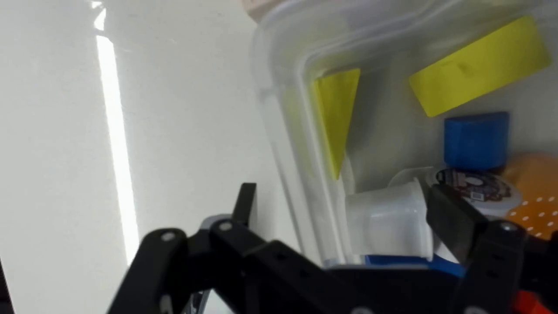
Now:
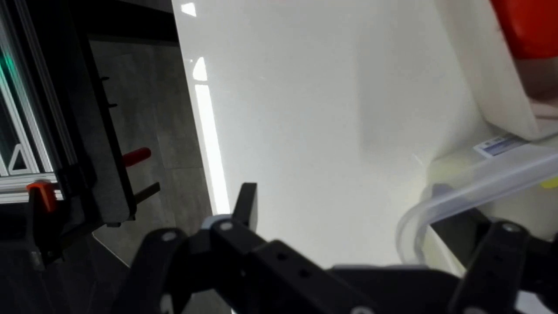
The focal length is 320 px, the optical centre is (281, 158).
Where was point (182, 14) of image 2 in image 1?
out of view
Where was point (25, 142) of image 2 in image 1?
out of view
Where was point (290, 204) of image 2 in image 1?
[53, 91]
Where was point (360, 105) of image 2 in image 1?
out of view
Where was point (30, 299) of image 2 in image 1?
out of view
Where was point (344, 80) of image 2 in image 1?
out of view
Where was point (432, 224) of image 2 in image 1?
on the gripper
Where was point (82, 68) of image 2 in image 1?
out of view
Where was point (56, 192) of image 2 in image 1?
out of view
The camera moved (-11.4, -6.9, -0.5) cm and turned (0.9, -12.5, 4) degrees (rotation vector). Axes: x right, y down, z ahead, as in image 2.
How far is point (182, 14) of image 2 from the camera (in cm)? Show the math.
Match in image 1: out of view, so can't triangulate
Estimated depth ≈ 23.2 cm
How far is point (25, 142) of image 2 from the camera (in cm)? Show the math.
Match in image 1: out of view, so can't triangulate
Estimated depth ≈ 38.5 cm
